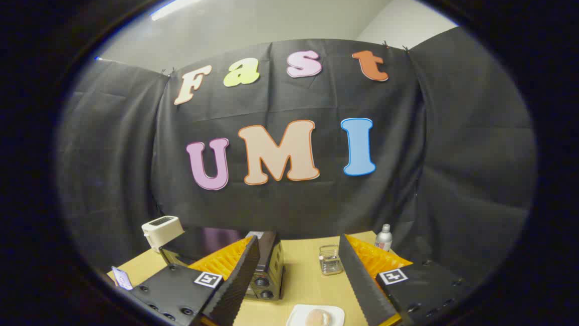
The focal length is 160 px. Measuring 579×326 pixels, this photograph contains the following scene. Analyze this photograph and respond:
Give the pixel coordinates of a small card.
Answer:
[121,278]

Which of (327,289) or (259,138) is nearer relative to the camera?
(327,289)

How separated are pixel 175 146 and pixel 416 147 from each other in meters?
1.38

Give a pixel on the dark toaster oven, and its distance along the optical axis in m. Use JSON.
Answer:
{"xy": [267, 268], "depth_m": 0.296}

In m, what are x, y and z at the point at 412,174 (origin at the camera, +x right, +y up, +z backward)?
(0.650, -0.062, -0.693)

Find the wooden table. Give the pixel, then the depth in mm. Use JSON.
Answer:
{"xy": [304, 286], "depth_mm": 386}

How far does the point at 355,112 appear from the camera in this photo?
2.299ft

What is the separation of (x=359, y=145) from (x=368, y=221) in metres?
0.44

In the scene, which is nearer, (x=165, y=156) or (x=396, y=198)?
(x=396, y=198)

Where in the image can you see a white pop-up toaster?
[162, 232]

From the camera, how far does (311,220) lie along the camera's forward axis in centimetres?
75.0

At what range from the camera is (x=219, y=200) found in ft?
2.64

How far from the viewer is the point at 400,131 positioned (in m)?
0.66

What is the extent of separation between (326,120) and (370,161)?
0.29m

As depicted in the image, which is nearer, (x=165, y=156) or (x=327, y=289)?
(x=327, y=289)

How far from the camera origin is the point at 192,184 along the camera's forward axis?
82.8 centimetres

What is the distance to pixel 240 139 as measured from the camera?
771 mm

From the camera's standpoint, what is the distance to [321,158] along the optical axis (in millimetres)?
731

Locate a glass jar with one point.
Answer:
(330,259)

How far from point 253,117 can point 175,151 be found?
0.56 meters

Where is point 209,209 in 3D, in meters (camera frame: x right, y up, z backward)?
(-0.454, -0.291, -0.817)

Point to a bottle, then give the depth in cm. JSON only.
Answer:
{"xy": [383, 237], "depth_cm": 41.3}

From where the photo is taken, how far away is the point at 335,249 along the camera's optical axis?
0.52 m
